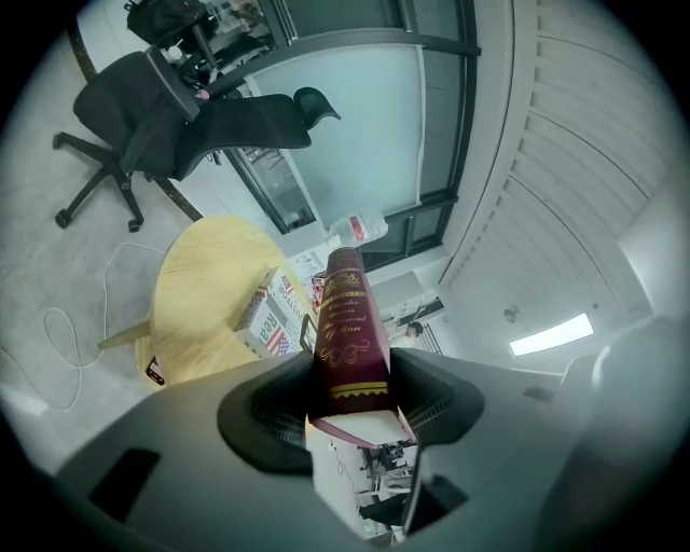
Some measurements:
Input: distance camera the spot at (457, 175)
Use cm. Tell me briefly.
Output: Seen from the camera, the spot at (457, 175) lies at a depth of 157 cm.
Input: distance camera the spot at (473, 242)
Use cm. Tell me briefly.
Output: Seen from the camera, the spot at (473, 242) lies at a depth of 215 cm.
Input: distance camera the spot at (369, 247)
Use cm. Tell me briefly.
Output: Seen from the camera, the spot at (369, 247) lies at a depth of 256 cm.
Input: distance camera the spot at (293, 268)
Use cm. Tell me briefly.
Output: Seen from the camera, the spot at (293, 268) lies at a depth of 124 cm.
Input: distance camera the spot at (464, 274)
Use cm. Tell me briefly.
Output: Seen from the camera, the spot at (464, 274) lies at a depth of 269 cm.
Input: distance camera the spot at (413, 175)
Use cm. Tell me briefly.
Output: Seen from the camera, the spot at (413, 175) lies at a depth of 150 cm.
